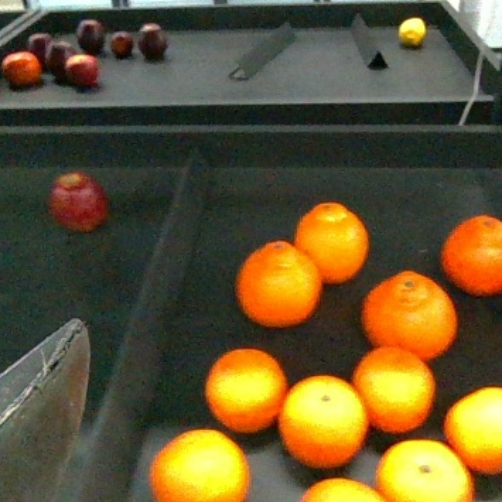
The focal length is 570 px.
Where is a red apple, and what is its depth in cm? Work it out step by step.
Pixel: (78, 202)
Endpoints: (50, 202), (108, 202)
Size in the image = 108 − 50 = 58 px
Physical size ≈ 8.1 cm
Distance from the camera = focal length × physical size / size in the image = 570 × 8.1 / 58 = 79.6 cm
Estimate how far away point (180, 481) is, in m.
0.44
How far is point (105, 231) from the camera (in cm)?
82.9
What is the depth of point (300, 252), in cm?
66.8
